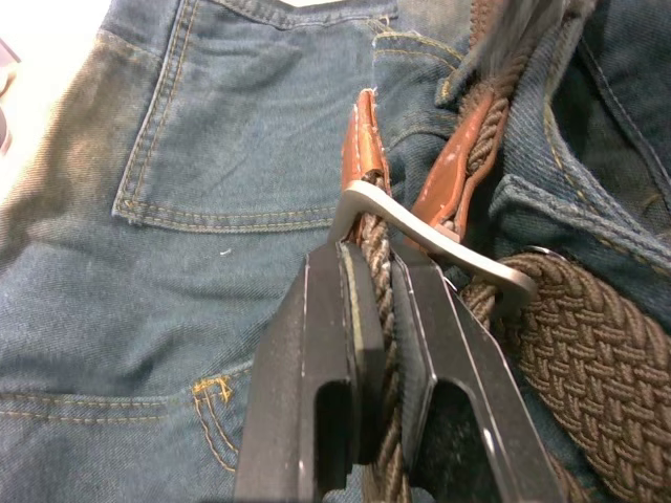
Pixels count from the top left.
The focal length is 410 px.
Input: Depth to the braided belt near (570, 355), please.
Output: About 8.5 cm.
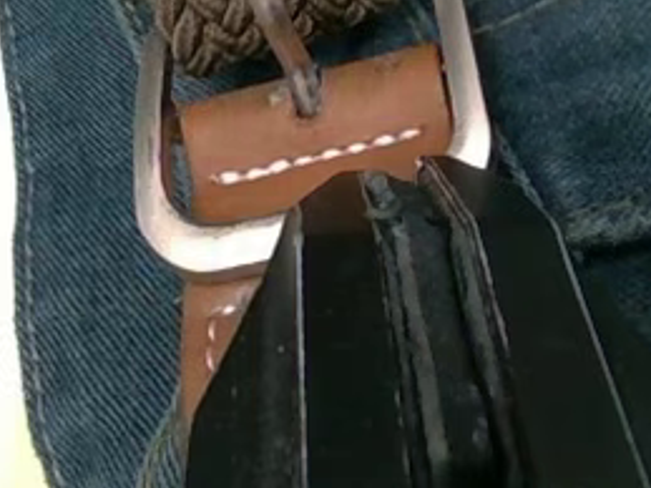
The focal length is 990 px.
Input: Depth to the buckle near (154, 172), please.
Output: About 11.0 cm.
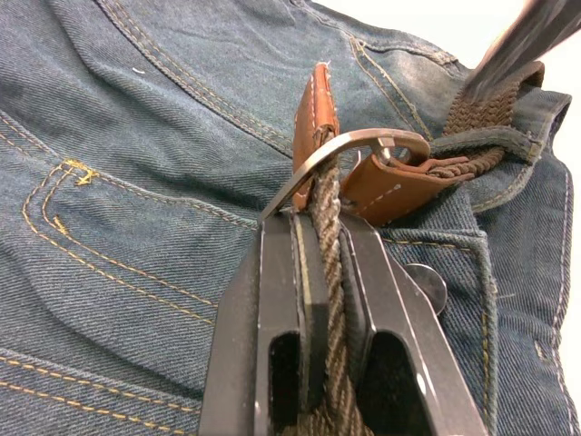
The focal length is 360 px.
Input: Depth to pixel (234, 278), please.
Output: About 6.6 cm.
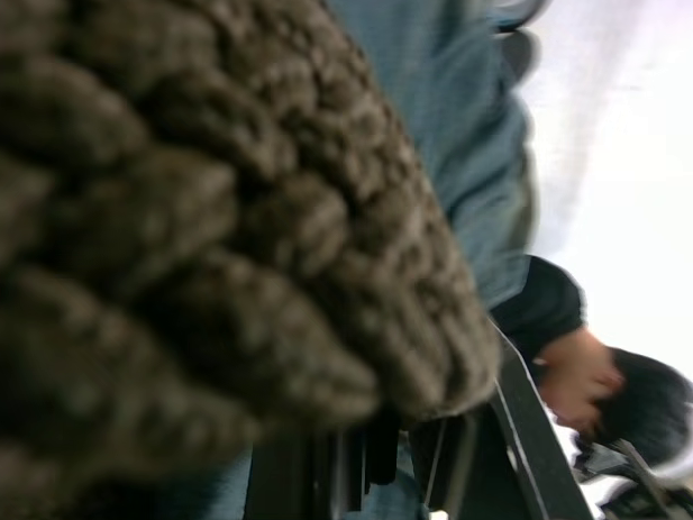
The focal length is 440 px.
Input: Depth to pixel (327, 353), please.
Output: About 5.2 cm.
